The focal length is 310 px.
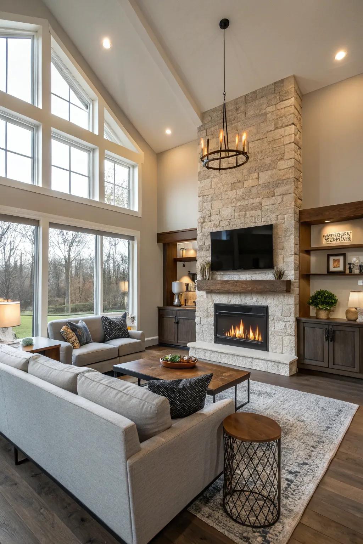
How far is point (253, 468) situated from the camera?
2.35 m

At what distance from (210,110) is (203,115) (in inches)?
6.5

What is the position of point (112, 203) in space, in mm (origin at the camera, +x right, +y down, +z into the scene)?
(-1401, -1386, 6348)

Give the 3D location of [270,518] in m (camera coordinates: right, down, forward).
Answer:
(0.52, 1.45, 1.84)

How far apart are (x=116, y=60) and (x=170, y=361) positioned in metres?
5.24

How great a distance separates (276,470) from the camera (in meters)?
2.34

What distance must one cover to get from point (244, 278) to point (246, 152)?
2.52 m

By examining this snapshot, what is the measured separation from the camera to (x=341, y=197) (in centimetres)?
487

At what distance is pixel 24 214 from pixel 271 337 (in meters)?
4.31

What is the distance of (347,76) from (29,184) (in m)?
5.14

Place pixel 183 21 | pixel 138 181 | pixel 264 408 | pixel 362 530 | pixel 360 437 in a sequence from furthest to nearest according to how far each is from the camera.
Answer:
1. pixel 138 181
2. pixel 183 21
3. pixel 264 408
4. pixel 360 437
5. pixel 362 530

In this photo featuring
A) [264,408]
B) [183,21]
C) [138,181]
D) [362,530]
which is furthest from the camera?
[138,181]

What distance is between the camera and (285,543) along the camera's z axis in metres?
1.67

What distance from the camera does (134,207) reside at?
677 cm

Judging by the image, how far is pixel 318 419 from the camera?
3184mm

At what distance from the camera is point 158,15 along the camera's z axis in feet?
15.4

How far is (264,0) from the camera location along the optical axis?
4.19m

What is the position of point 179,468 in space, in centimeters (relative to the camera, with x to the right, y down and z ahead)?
(-1, 107, 170)

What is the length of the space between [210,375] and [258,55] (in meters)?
5.01

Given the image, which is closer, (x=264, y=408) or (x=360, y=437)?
(x=360, y=437)

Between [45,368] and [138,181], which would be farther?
[138,181]

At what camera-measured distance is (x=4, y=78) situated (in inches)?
184

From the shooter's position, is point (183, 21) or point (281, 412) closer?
point (281, 412)
